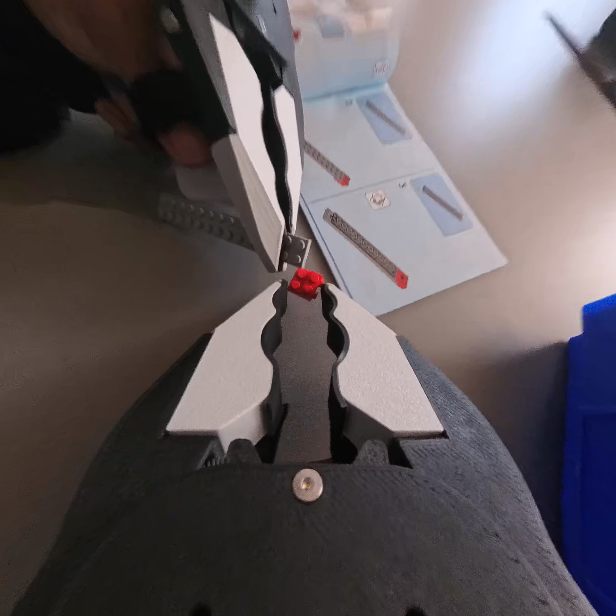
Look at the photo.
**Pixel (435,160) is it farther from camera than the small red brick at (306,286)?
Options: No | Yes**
Yes

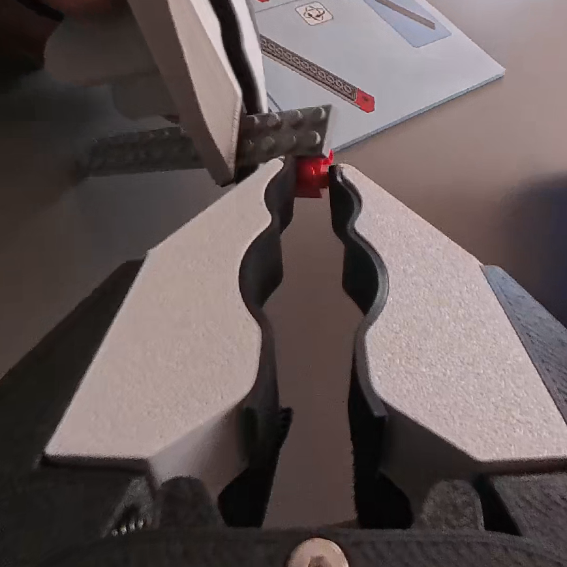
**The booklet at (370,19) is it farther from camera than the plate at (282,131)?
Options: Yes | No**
Yes

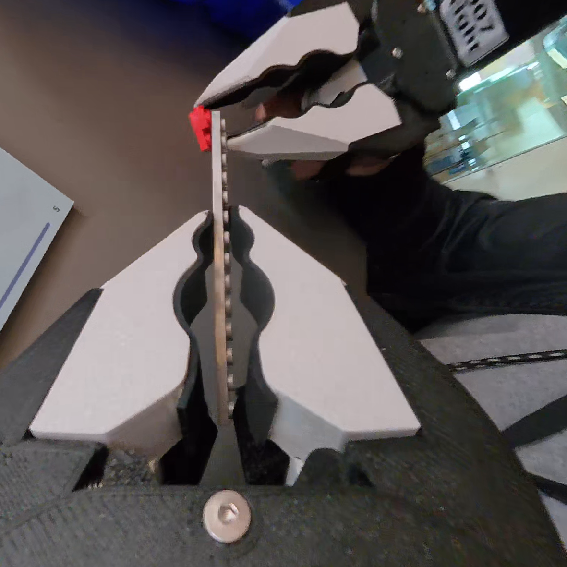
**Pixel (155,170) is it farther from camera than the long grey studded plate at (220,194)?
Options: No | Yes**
Yes

